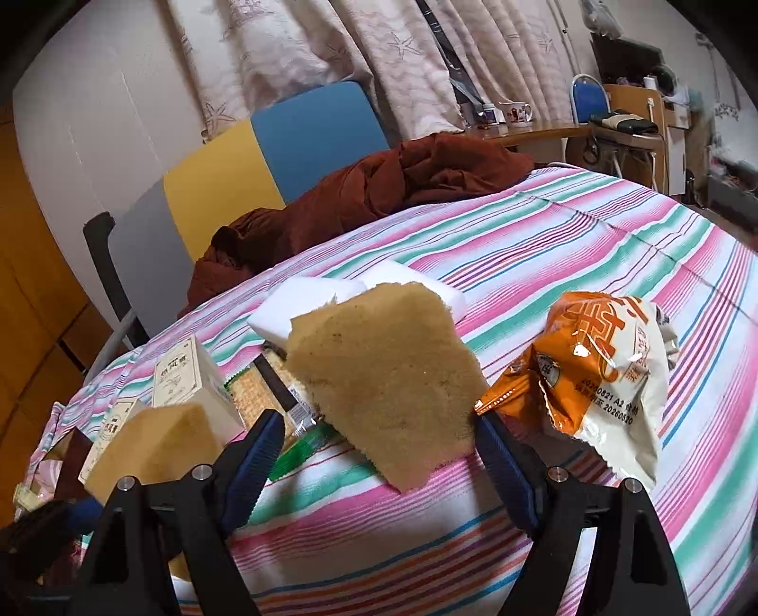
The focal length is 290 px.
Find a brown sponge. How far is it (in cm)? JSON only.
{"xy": [383, 360], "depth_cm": 9.6}
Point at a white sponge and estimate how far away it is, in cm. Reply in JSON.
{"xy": [298, 296], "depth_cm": 21.9}
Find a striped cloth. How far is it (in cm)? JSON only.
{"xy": [330, 539], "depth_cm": 11.1}
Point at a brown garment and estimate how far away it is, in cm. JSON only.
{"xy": [438, 167], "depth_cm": 35.2}
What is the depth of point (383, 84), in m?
0.688
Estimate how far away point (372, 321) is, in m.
0.095
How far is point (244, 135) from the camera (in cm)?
70.6
